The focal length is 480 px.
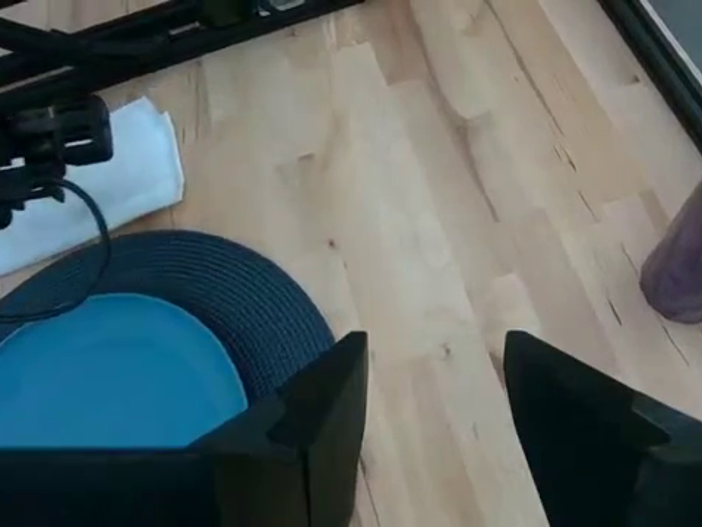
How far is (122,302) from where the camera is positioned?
16.29 inches

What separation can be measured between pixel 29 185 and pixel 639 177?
0.469m

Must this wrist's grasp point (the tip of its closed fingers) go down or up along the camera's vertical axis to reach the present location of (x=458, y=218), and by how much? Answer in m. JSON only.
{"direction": "up", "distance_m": 0.057}

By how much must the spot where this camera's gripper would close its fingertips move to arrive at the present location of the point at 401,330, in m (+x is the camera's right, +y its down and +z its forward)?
(0.021, 0.033, 0.264)

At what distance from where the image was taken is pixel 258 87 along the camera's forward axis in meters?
0.500

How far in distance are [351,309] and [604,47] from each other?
0.347 m

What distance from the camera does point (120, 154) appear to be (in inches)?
19.06

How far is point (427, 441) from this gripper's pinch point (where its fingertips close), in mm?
257

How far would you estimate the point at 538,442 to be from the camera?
84 mm

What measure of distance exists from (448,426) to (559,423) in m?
0.280

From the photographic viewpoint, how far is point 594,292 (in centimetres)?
35.2

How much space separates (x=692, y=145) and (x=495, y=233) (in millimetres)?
187

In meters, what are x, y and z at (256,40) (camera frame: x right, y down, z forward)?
(-0.102, -0.243, 0.527)

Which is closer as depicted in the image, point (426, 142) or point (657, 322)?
point (657, 322)

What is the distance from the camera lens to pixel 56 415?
1.312ft

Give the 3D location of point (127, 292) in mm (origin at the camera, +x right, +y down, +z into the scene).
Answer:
(-194, 25, 430)

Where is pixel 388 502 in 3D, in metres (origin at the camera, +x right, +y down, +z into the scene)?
(0.027, 0.167, 0.328)

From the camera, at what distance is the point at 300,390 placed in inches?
2.92

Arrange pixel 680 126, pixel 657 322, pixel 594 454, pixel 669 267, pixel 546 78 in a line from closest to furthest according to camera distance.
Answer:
pixel 594 454 → pixel 669 267 → pixel 657 322 → pixel 680 126 → pixel 546 78

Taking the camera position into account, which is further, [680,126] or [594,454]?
[680,126]

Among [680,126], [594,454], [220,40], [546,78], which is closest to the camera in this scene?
[594,454]

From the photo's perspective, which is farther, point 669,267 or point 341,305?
point 341,305

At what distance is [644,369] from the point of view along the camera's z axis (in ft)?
1.062

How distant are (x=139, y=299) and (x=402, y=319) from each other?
0.220 metres

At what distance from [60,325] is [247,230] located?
17.6 cm

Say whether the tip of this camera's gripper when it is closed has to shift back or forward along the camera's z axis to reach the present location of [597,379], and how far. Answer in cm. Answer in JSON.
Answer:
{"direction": "back", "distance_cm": 3.3}

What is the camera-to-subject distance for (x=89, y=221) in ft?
1.548
